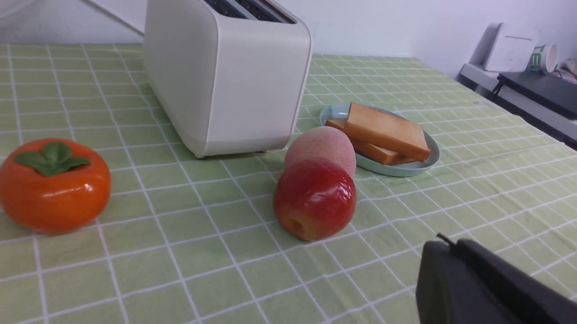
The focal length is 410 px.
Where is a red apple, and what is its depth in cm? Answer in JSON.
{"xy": [315, 192], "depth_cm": 35.3}
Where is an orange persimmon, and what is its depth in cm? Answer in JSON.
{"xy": [55, 172], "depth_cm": 30.5}
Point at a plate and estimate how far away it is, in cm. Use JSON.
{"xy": [335, 111], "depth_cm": 63.0}
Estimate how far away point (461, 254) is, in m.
0.105
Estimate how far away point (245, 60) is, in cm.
39.4
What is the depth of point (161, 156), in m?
0.429
